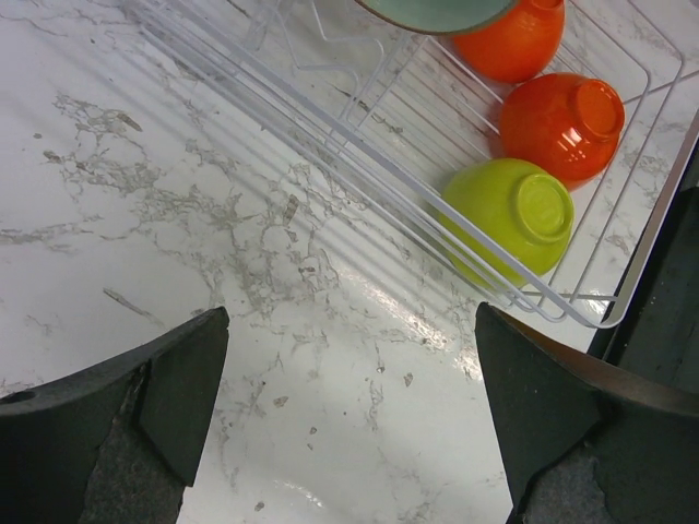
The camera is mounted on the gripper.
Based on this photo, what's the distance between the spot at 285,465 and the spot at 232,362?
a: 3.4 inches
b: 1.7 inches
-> a
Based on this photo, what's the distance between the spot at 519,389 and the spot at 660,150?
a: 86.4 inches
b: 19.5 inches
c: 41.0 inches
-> b
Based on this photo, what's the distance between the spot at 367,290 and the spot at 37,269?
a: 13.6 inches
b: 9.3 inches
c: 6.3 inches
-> b
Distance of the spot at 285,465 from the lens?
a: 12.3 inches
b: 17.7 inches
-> a
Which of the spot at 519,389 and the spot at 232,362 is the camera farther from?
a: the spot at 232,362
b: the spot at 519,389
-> a
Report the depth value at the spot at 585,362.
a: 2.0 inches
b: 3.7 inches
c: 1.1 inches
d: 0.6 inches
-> b
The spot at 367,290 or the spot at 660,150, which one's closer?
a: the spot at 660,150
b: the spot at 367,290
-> b
